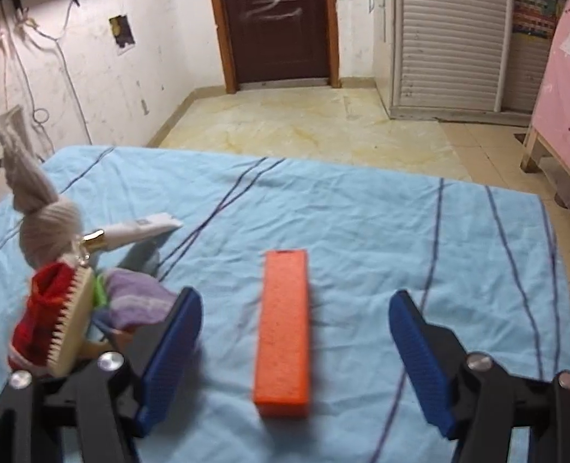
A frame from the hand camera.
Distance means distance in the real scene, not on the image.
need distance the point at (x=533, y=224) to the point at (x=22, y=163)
Around 14.8in.

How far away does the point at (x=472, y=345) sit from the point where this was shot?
It's roughly 6.1in from the lens.

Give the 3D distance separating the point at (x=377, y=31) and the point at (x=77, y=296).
Straight line: 90.4in.

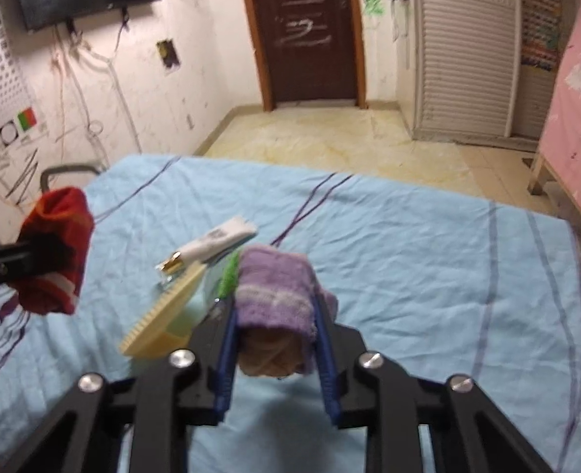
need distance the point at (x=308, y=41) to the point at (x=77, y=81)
Around 72.1in.

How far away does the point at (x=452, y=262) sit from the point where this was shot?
It's roughly 7.8in from the lens.

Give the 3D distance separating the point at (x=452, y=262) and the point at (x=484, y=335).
Straight line: 2.4in.

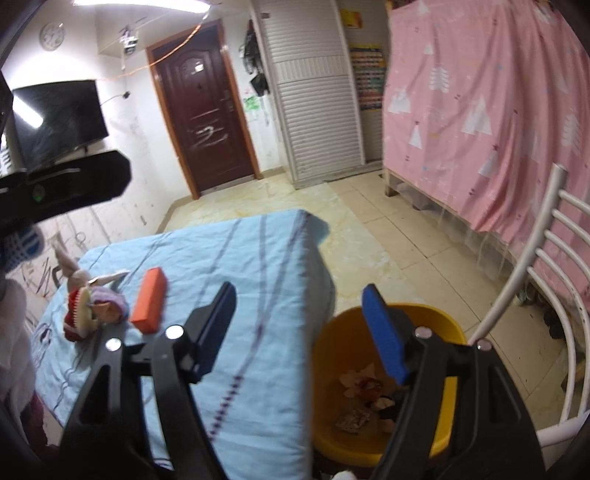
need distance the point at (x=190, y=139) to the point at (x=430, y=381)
Around 109.0in.

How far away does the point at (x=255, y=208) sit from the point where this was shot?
It's roughly 80.1in from the lens.

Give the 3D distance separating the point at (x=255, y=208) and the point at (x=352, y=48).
Straight line: 70.6in.

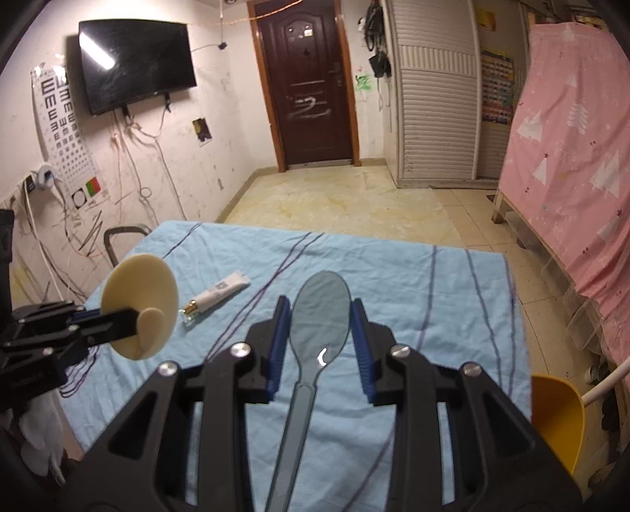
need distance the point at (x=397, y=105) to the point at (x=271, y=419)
Around 76.4in.

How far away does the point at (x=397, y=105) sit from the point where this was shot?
It's roughly 60.3in from the lens.

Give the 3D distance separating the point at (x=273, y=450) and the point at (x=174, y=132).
Straight line: 66.1in.

